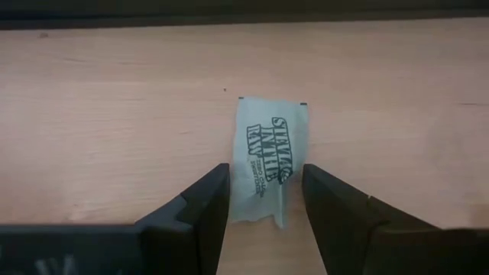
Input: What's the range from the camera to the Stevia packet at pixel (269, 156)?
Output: 4.4 inches
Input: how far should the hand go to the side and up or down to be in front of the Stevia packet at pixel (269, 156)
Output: Right: 0.0 inches and up: 0.4 inches
